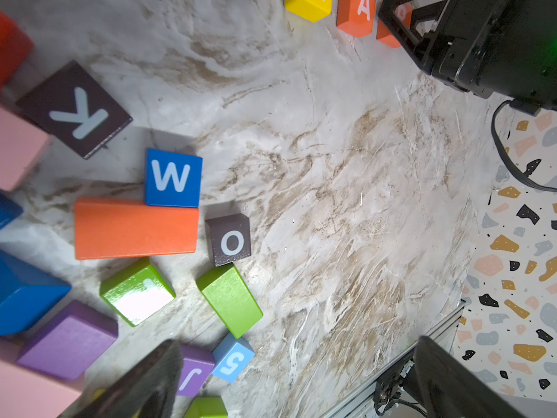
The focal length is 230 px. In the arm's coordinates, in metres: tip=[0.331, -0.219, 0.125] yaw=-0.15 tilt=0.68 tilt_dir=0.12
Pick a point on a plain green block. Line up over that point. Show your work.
Plain green block: pixel (222, 286)
Where the gripper would land: (216, 259)
Error right in the picture ≈ 0.002 m
Error up in the picture ≈ -0.022 m
Picture right, in the arm's axes = (cos(yaw), sin(yaw)) = (cos(-0.15), sin(-0.15)) = (0.989, -0.149)
Picture up, in the arm's axes = (-sin(yaw), cos(yaw)) = (0.149, 0.989)
Move = error right × picture right + error up × picture up = 0.002 × (0.989, -0.149) + (-0.022) × (0.149, 0.989) = (-0.001, -0.022) m
Target = tip + move = (0.331, -0.219) + (-0.001, -0.022) = (0.330, -0.241) m
Distance to move = √((-0.001)² + (-0.022)²) = 0.022 m
Already lined up (within 0.02 m)? 0.022 ≥ 0.02, so no
